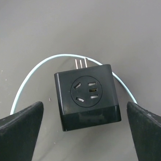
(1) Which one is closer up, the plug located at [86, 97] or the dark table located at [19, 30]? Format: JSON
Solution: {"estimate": "plug"}
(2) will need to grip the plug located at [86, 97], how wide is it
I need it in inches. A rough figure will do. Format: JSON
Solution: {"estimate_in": 2}
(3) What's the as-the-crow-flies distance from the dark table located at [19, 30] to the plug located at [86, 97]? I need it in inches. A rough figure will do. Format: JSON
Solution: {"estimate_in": 6}
